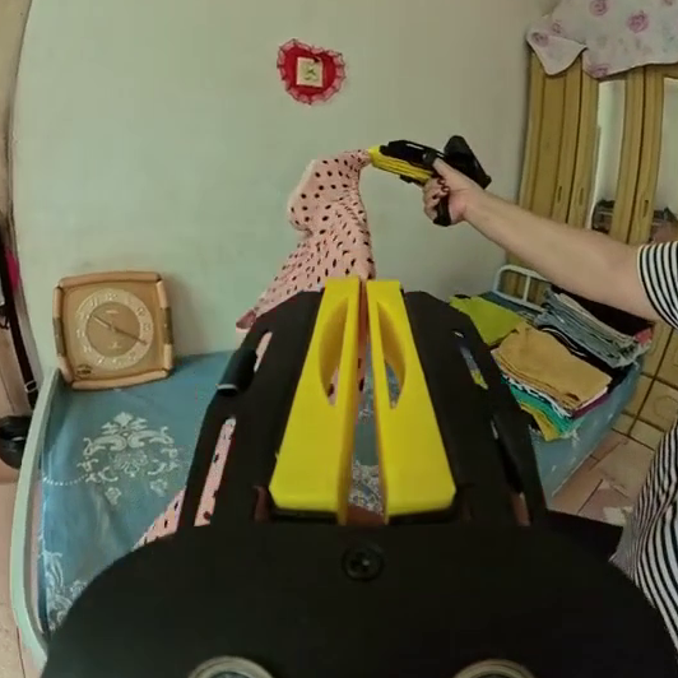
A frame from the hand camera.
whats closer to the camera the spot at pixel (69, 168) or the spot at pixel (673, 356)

the spot at pixel (69, 168)

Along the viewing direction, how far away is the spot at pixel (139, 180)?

roughly 1.38 meters

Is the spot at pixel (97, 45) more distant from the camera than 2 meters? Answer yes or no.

no

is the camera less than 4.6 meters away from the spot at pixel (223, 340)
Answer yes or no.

yes

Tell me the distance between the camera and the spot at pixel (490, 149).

roughly 2.27 meters

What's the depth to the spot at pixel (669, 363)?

roughly 1.97 meters

